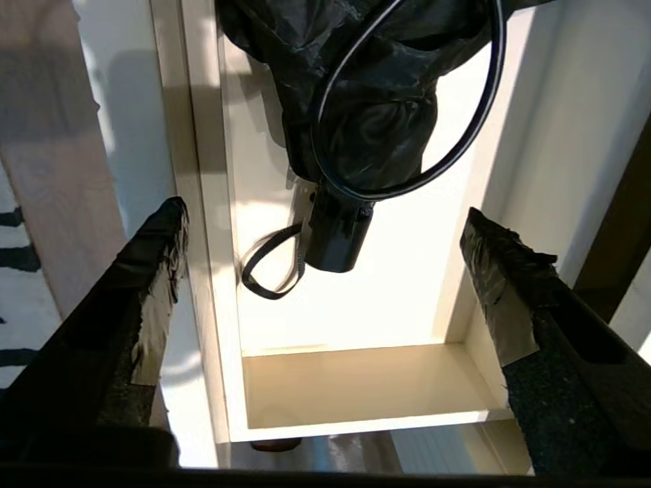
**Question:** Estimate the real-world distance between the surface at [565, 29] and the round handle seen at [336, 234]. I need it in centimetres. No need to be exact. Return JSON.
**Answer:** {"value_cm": 16}

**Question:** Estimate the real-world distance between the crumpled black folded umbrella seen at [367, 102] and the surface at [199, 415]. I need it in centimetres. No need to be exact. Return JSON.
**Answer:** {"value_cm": 15}

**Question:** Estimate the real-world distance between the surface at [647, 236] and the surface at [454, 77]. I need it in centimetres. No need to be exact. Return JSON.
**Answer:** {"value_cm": 12}

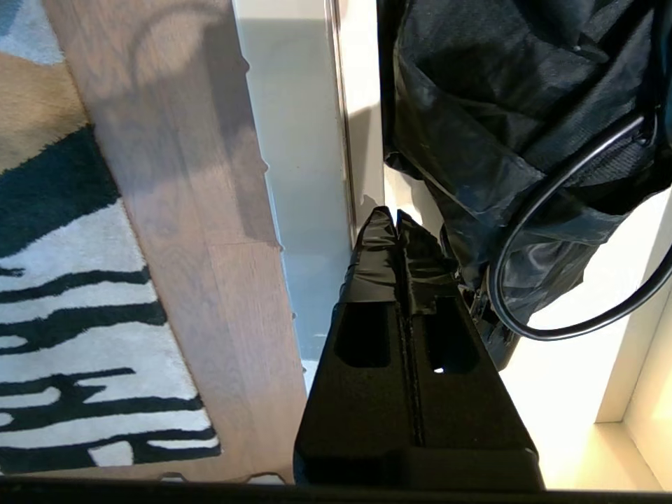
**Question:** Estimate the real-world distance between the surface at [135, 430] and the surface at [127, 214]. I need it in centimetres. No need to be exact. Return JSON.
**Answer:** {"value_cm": 49}

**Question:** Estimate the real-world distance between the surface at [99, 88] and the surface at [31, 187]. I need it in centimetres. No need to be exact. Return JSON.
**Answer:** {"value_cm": 17}

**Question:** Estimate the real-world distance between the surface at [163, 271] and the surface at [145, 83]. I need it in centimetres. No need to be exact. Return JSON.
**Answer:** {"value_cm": 26}

